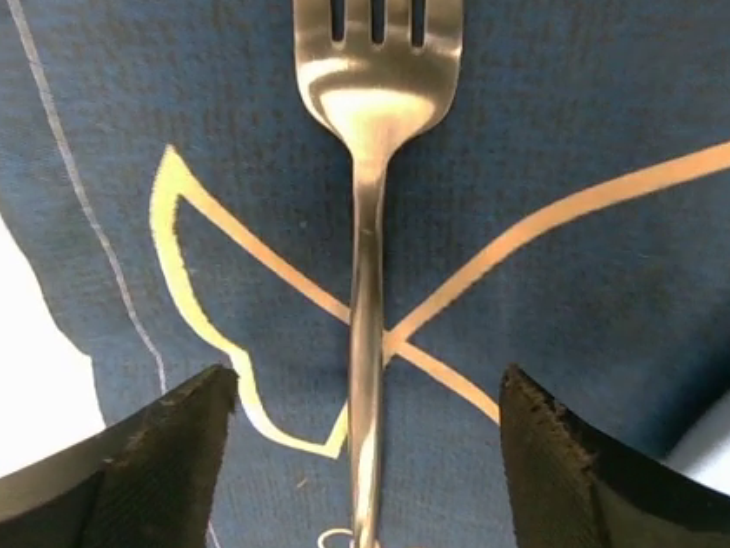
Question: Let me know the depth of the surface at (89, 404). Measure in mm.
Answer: That's 185 mm.

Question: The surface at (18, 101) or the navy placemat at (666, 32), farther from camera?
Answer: The farther one is the surface at (18, 101).

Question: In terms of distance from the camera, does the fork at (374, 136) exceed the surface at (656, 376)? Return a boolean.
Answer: False

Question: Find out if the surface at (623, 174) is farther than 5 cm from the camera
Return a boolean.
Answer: True

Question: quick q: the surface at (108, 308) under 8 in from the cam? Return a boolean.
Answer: True

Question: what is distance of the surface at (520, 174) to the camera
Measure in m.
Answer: It's roughly 0.122 m from the lens.

